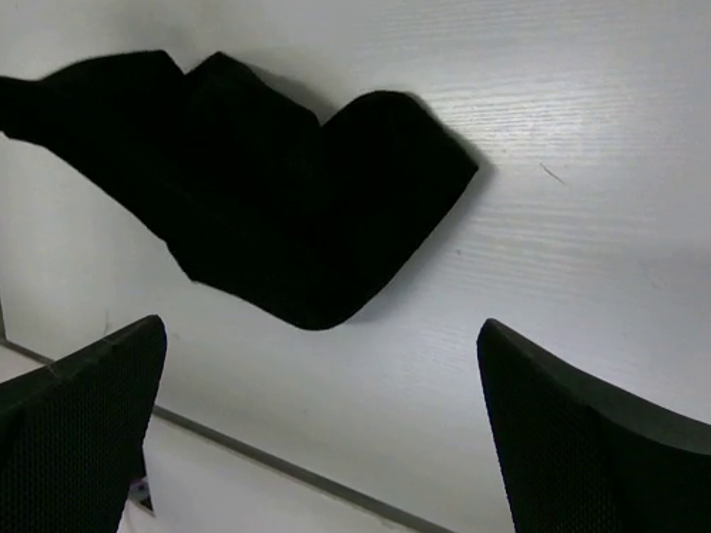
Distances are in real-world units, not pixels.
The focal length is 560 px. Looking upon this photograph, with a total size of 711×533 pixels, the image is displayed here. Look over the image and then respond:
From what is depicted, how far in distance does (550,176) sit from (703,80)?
0.265 feet

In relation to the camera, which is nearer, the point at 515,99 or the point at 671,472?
the point at 671,472

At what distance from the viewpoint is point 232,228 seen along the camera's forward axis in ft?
1.213

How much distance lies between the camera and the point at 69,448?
0.319ft

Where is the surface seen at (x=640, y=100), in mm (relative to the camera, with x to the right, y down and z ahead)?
(139, -81, 273)

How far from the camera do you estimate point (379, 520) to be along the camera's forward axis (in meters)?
0.416

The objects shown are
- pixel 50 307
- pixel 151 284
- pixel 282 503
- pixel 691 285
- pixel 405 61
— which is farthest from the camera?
pixel 50 307

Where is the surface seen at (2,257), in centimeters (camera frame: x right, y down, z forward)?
(-47.4, -1.2, 73.2)

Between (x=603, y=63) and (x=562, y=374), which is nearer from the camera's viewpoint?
(x=562, y=374)

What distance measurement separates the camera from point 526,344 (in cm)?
12.7

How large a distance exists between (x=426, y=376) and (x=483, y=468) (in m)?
0.068

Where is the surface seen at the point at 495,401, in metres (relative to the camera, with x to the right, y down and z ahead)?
(0.033, 0.032, 0.135)

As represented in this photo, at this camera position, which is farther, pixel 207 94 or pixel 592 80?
pixel 207 94

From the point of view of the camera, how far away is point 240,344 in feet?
1.574

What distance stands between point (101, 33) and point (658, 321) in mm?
514

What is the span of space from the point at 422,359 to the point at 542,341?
8.2 cm

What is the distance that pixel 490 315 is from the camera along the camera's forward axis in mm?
340

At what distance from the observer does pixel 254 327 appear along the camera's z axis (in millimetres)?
464

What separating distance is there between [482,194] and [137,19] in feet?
1.144

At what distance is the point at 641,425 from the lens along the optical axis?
8.0 centimetres

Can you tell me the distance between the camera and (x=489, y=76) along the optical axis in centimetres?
31.3

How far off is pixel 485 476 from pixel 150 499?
42.0 cm

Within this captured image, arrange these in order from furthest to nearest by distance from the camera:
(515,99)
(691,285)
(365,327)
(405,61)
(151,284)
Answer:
(151,284) > (365,327) > (405,61) > (515,99) > (691,285)
